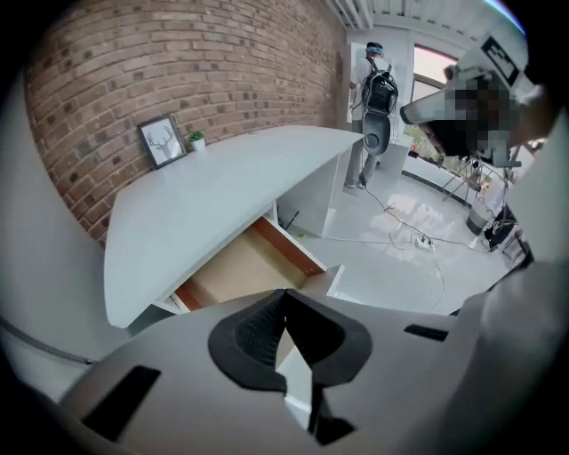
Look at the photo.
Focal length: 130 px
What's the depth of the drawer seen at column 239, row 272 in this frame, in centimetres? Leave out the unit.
36.3

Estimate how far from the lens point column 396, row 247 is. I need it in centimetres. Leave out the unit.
96.4

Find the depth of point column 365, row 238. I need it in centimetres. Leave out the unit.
106.0

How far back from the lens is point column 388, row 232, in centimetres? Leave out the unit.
108.8

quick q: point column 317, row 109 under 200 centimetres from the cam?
yes

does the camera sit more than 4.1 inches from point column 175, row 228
yes

